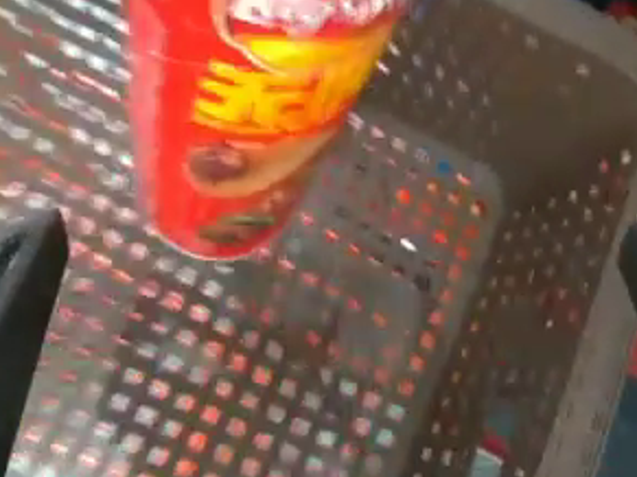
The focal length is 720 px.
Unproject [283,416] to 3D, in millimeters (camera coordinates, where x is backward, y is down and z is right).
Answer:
(-277, 70, -14)

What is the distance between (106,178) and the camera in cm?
29.2

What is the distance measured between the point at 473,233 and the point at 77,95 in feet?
0.592

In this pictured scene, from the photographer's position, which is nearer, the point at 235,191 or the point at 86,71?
the point at 235,191

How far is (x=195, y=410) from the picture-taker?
0.270 metres

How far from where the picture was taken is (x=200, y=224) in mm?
250

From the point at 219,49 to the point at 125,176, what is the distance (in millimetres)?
151

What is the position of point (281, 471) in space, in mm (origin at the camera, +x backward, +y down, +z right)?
(-270, 90, -14)

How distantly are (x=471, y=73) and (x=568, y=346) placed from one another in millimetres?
121

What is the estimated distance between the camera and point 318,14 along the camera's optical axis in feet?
0.470

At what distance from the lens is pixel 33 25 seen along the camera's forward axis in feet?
1.008

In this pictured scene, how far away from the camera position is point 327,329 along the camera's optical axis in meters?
0.293

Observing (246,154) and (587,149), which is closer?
(246,154)

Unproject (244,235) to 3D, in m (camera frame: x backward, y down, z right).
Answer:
(-0.259, -0.001, -0.027)

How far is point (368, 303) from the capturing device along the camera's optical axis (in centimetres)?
30.0

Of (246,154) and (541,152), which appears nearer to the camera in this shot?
(246,154)

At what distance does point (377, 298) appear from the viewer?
0.990 feet

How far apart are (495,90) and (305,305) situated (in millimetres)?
116

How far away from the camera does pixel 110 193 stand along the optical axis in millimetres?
290

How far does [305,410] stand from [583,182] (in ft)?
0.457

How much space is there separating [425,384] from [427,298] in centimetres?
3.6
